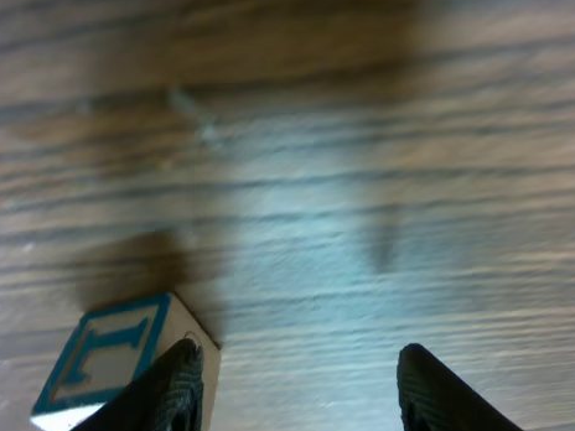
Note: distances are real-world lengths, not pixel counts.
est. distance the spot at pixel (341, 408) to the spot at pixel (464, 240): 85 mm
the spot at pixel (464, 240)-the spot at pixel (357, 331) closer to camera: the spot at pixel (464, 240)
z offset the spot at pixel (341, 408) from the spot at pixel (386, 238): 48 mm
